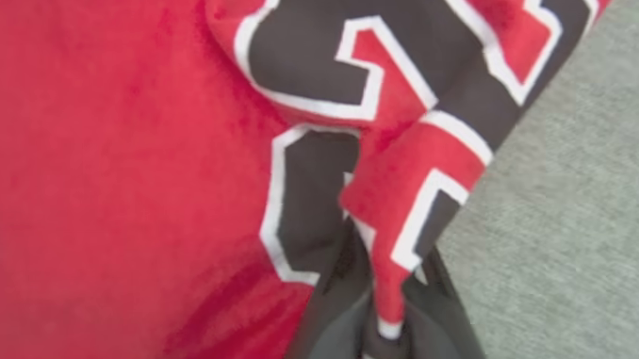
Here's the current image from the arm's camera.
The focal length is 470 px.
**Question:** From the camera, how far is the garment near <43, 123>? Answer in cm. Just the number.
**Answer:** 11.2

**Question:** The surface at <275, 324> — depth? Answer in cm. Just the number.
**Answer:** 10.5

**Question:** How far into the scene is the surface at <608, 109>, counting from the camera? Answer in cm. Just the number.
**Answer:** 11.5

